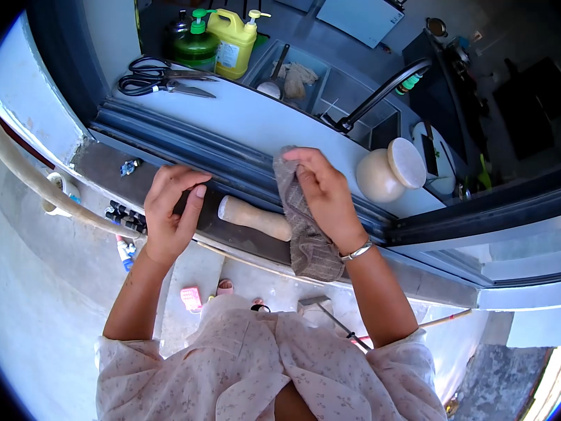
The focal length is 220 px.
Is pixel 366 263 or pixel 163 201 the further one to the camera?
pixel 366 263

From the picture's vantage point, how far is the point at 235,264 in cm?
127.7

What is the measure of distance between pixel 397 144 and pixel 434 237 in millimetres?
162

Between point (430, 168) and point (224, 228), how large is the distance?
0.90 meters

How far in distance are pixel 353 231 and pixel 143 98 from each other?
0.41m

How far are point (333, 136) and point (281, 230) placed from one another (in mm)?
217

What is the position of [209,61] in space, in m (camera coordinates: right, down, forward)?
(-0.191, -0.386, 0.443)

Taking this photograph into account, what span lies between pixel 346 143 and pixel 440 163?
2.471 feet

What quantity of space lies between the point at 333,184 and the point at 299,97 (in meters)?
0.60

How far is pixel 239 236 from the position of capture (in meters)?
0.34

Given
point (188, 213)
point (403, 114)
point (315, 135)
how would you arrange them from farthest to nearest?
1. point (403, 114)
2. point (315, 135)
3. point (188, 213)

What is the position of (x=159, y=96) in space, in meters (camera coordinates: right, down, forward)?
(-0.221, -0.202, 0.306)

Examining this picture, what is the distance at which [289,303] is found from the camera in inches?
53.98

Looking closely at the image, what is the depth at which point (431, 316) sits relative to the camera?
195.5cm

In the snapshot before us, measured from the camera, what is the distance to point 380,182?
1.148ft

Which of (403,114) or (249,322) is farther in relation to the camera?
(403,114)

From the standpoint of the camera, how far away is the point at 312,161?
0.27 meters

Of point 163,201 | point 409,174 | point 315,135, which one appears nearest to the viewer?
point 163,201

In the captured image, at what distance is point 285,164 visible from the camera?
11.45 inches

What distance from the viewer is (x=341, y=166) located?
1.278ft

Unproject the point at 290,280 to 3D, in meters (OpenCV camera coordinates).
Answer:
(0.063, 0.467, 1.392)

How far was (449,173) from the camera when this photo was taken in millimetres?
829
